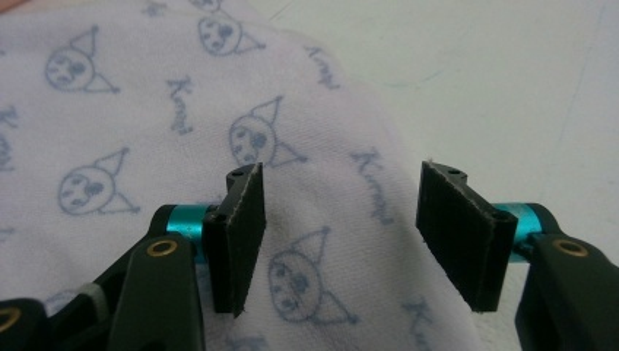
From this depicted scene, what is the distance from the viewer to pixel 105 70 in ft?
0.586

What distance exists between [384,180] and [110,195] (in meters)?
0.124

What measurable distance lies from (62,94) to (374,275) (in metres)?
0.192

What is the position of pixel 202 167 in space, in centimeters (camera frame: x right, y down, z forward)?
(-5.2, -0.4, 15.4)

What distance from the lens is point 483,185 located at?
0.152 metres

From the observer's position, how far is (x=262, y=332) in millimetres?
99

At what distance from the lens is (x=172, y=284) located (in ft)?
0.184

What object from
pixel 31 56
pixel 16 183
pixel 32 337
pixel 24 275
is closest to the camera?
pixel 32 337

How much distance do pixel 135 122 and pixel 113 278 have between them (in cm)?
12.4

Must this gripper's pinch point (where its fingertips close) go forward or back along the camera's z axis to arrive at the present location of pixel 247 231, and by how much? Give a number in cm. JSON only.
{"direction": "back", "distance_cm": 2.9}

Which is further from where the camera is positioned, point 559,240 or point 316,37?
point 316,37

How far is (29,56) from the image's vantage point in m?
0.182

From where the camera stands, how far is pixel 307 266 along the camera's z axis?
112 millimetres

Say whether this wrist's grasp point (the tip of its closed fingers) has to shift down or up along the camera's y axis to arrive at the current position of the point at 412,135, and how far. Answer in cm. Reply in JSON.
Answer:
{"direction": "up", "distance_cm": 2.8}

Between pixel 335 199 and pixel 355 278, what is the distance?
0.034m

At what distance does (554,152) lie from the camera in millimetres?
160

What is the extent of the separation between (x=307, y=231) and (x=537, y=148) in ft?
0.425

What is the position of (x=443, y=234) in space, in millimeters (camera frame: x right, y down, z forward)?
(37, 16, 86)

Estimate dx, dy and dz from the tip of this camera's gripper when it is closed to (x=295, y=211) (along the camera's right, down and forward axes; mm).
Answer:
(-14, 8, 18)

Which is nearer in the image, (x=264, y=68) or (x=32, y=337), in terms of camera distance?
(x=32, y=337)

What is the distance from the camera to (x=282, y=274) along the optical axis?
112 mm

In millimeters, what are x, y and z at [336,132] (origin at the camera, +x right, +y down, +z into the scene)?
(13, -20, 148)

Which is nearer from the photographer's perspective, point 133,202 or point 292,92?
point 133,202

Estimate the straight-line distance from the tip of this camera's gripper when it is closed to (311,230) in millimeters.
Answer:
19

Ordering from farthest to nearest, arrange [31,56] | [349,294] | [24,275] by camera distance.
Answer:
[31,56]
[24,275]
[349,294]

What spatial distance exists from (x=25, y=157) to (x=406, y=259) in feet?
0.629

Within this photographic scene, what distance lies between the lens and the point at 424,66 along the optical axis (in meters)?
0.202
